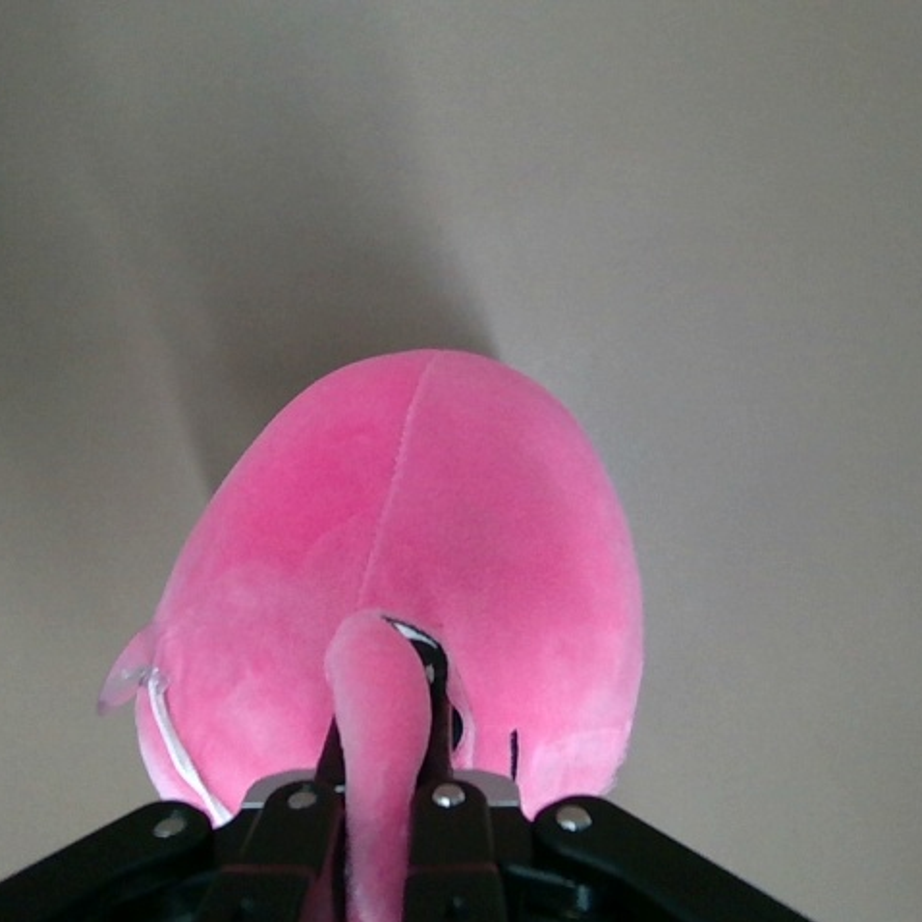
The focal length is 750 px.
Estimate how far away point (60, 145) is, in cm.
39.4
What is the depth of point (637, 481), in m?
0.41
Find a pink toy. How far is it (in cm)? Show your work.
Pixel: (427, 490)
Edges: (212, 499), (617, 765)
Span in pixels = √((617 − 212)² + (765 − 499)²) = 485 px
Actual span ≈ 13.0 cm
Distance = focal length × actual span / span in pixels = 750 × 13.0 / 485 = 20.1 cm
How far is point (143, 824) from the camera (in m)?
0.11
